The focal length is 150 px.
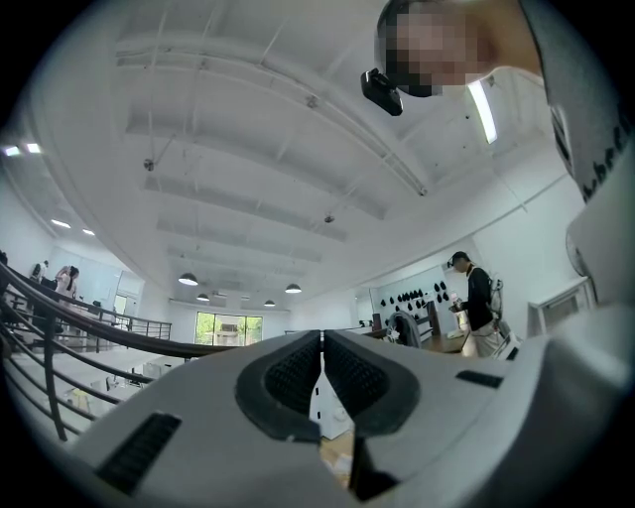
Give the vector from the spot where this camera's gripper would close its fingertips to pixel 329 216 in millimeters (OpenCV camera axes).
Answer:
(214, -743, 2603)

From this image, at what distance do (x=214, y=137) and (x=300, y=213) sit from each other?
2.420 m

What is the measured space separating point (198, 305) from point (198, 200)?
195.80 inches

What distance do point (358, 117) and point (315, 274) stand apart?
4916mm

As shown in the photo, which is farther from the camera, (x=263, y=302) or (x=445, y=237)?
(x=263, y=302)

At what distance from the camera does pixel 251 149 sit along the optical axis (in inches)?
81.62

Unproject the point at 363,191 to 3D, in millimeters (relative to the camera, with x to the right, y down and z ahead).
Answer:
(1001, -1359, 3054)

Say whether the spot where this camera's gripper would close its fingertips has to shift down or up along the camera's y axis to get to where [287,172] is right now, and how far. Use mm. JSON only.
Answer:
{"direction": "up", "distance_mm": 1506}

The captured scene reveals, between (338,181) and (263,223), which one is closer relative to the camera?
(338,181)

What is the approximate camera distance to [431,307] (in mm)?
2502

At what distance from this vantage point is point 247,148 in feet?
6.713

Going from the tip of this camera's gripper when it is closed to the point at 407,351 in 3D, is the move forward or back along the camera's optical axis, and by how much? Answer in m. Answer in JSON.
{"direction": "back", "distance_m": 0.048}

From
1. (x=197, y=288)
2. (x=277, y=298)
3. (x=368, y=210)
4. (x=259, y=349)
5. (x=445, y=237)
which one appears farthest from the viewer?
(x=277, y=298)

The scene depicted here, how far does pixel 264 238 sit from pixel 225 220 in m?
1.199

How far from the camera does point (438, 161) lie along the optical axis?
2.081 meters

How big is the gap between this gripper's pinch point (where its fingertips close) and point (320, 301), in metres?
5.635

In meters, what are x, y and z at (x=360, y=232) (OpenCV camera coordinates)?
(1.259, -0.627, 4.275)

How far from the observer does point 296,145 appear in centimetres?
210.2

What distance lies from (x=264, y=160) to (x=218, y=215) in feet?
6.596

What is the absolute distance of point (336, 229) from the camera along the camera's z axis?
166.57 inches

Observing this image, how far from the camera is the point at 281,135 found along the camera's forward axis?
1922 mm

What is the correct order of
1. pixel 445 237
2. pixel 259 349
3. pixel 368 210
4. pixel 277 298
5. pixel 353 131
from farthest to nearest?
pixel 277 298
pixel 368 210
pixel 445 237
pixel 353 131
pixel 259 349

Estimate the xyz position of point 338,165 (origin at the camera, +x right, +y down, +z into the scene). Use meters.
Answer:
(0.381, -1.621, 2.474)

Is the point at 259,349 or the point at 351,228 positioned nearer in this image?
the point at 259,349

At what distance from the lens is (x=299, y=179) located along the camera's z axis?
2.548m

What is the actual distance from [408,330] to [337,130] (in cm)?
264.0

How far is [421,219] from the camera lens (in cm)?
294.6
